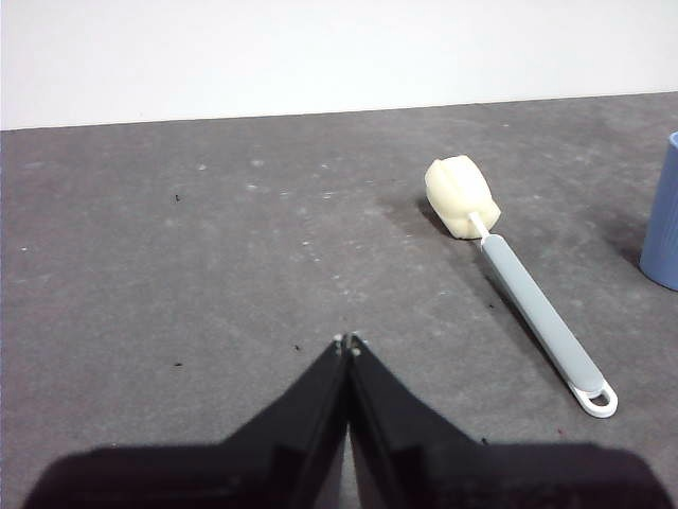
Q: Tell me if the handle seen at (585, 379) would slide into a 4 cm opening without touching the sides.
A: Yep.
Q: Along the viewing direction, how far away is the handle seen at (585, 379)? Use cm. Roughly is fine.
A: 28 cm.
